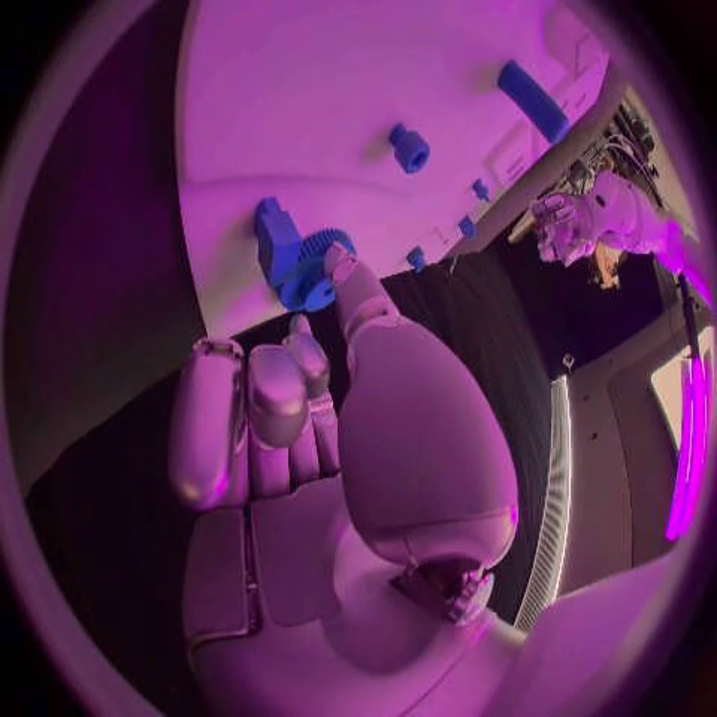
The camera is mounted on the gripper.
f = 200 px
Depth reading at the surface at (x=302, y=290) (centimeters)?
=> 12.5
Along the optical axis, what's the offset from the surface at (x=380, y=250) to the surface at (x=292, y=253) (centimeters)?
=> -10.4
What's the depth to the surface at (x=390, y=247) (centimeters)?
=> 18.7
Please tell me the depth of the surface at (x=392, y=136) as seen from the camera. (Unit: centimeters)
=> 6.2
